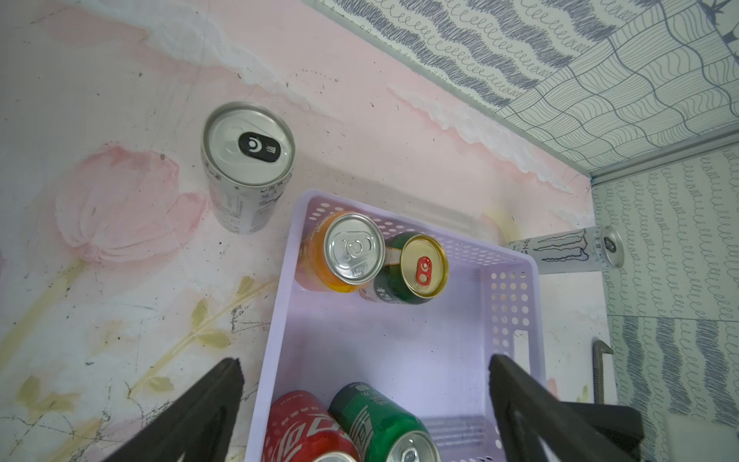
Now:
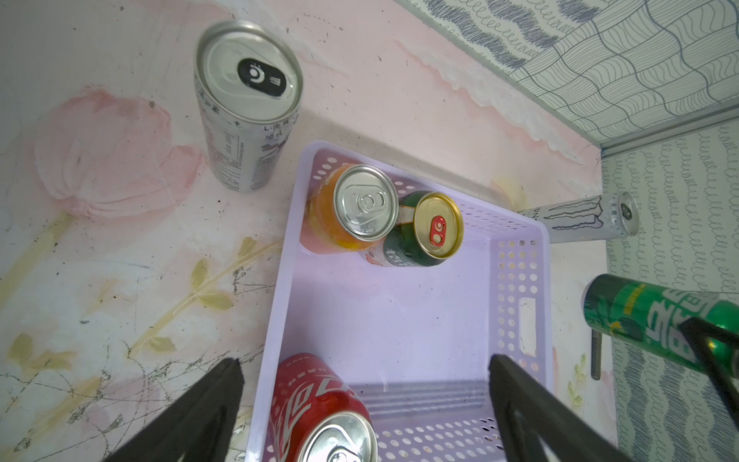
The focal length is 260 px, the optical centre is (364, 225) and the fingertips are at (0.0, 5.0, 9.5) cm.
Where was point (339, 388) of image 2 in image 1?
[330, 427]
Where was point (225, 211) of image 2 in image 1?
[226, 252]
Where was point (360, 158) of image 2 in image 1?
[351, 203]
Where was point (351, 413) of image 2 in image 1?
[341, 453]
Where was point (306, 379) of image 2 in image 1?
[299, 419]
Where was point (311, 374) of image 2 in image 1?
[304, 412]
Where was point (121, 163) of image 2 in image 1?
[132, 211]
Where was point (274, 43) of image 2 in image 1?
[270, 116]
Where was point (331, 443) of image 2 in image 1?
out of view
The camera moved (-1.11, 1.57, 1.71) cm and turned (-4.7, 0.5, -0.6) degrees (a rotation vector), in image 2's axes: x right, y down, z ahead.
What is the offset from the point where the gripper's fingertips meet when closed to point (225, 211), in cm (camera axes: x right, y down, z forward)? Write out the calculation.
In image 1: (226, 252)
Lens distortion: small, but non-square pixels can throw off triangulation
Estimated depth ≈ 25.5 cm
Right of the camera ≈ -13.7 cm
Down from the camera ≈ -1.2 cm
From the fingertips = (right, down, depth) - fingertips = (-13.7, -1.2, 25.5) - (0.0, 5.0, 9.5) = (-13.7, -6.2, 16.0) cm
Is that point where the fingertips would close? no
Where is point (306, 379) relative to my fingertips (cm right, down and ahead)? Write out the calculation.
In image 1: (299, 419)
Lens distortion: small
Corrected for the turn = (299, 419) rotated by (4.7, -0.5, 0.6) degrees = (298, 387)
Parallax in x = 298 - 306 = -8 px, too small to triangulate
Estimated depth ≈ 20.1 cm
Right of the camera ≈ -4.5 cm
Down from the camera ≈ 11.2 cm
From the fingertips = (right, down, depth) - fingertips = (-4.5, 11.2, 20.1) - (0.0, 5.0, 9.5) = (-4.5, 6.2, 10.6) cm
Is that point where the fingertips would close? no
